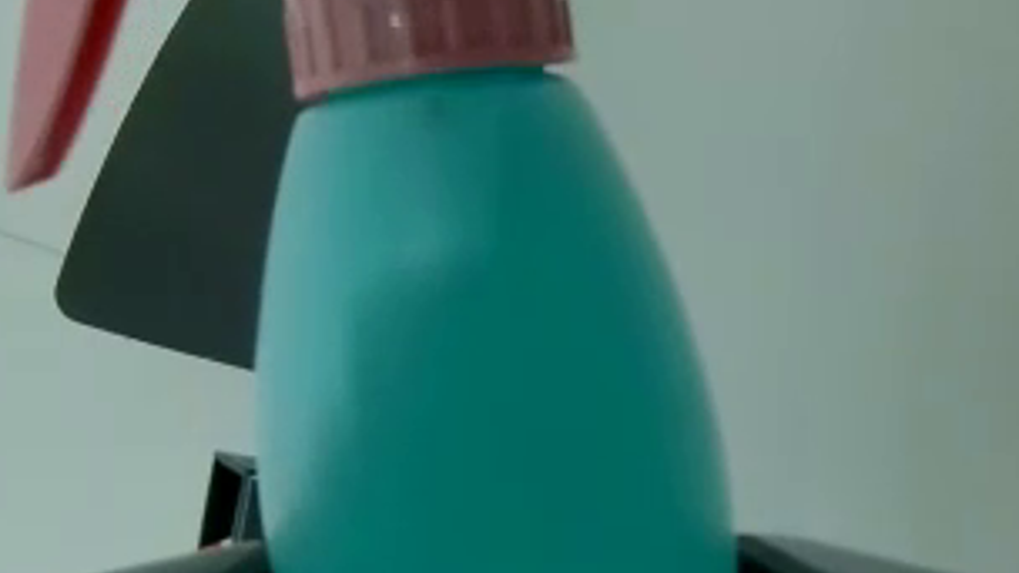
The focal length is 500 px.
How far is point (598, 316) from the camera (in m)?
0.053
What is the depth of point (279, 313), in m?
0.058
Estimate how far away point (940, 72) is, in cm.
19.7
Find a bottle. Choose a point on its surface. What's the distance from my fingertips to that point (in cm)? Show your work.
Where the fingertips would meet: pixel (531, 524), depth ~ 11.0 cm
Bottle: pixel (494, 487), depth ~ 5.0 cm
Ahead = object depth - fingertip depth = 5.0 - 11.0 = -6.0 cm
Right of the fingertips ~ -0.8 cm
Down from the fingertips ~ -3.3 cm
Straight-line distance = sqrt(ahead**2 + right**2 + down**2) = sqrt((-6.0)**2 + (-0.8)**2 + (-3.3)**2) = 6.9 cm
